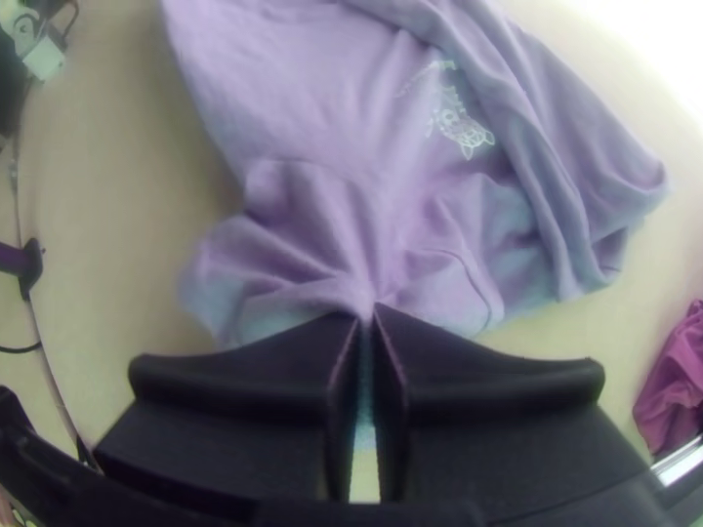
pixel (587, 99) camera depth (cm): 19
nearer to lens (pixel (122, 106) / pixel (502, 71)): pixel (502, 71)
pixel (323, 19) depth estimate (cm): 23
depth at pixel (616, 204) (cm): 17
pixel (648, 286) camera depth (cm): 19
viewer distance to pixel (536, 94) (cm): 19
